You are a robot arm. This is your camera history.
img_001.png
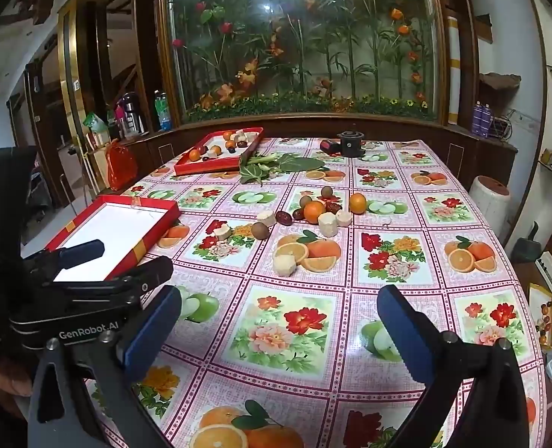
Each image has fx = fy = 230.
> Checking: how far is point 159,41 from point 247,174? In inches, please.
58.3 inches
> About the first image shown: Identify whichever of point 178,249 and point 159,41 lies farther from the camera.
point 159,41
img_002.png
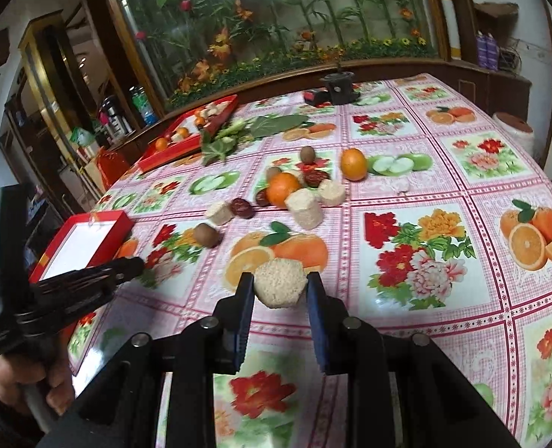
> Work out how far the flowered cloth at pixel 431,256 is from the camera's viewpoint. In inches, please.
5.6 inches
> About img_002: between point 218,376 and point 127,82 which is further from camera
point 127,82
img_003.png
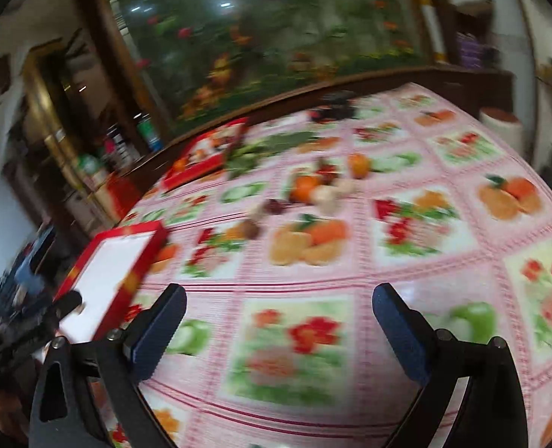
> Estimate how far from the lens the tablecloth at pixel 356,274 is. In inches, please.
7.5 inches
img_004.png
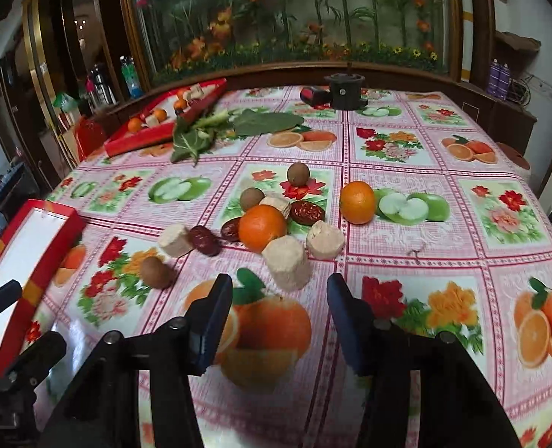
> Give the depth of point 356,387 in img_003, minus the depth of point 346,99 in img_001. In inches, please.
-43.0 inches
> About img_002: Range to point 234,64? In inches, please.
43.1 inches
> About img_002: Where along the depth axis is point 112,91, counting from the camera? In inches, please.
53.8 inches
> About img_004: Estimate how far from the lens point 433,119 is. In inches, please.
11.6 inches
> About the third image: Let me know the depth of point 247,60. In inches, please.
43.3 inches
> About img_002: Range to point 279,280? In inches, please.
4.4 inches
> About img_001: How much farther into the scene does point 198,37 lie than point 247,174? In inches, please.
23.2 inches
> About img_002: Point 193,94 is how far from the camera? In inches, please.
47.7 inches
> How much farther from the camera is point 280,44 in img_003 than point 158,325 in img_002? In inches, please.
33.9 inches
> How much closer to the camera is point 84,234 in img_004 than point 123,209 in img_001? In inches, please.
9.0 inches
